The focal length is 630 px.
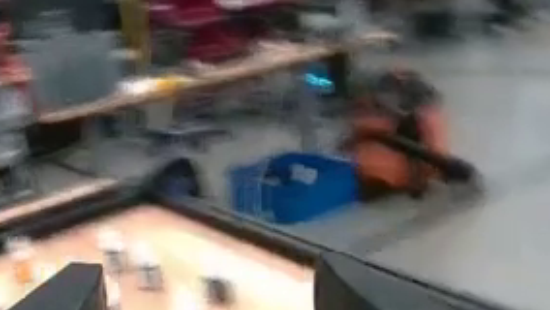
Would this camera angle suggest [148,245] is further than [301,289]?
Yes

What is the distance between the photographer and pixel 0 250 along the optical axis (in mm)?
701

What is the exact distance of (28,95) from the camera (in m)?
2.311

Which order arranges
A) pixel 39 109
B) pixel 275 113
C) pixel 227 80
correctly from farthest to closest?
1. pixel 275 113
2. pixel 227 80
3. pixel 39 109

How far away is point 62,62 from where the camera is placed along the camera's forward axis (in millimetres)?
2340

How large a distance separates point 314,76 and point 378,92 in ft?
2.310

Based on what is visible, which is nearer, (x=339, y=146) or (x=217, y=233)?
(x=217, y=233)

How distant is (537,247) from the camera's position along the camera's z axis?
245.5 centimetres

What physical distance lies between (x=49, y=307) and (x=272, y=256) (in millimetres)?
547

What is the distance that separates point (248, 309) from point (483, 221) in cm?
236.2

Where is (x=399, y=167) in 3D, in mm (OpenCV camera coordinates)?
(552, 60, 3027)

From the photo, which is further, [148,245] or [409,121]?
[409,121]

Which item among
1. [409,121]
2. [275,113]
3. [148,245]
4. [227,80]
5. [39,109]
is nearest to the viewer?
[148,245]

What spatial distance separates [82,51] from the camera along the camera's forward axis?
2.378m

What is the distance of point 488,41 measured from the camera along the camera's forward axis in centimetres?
562.0

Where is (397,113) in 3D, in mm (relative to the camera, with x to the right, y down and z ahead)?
(530, -185, 2962)

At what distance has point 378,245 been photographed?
2.625 m

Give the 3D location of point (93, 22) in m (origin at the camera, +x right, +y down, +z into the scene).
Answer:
(-1.234, -0.908, 4.133)

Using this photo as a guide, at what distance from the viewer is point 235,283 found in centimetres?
56.5

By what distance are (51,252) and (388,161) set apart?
2468 millimetres

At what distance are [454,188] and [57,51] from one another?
75.97 inches

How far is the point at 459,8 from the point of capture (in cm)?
555.3

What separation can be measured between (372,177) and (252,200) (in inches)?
23.09
